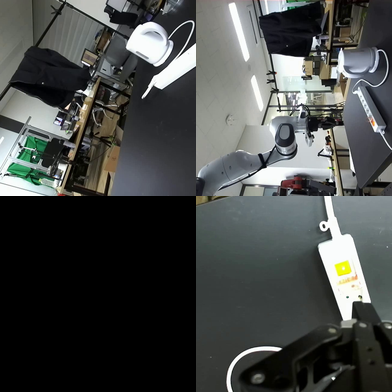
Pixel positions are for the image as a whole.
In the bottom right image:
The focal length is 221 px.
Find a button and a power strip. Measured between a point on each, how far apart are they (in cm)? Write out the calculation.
Button: at (342, 268), depth ≈ 31.6 cm
Power strip: at (342, 291), depth ≈ 32.8 cm
Difference in the image plane ≈ 3.3 cm
Depth difference = 32.8 - 31.6 = 1.2 cm
Distance = √(difference in the image plane² + depth difference²) = √(3.3² + 1.2²) = 3.5 cm
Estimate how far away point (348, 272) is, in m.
0.319
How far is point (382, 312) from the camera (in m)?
0.390
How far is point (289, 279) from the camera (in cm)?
35.8
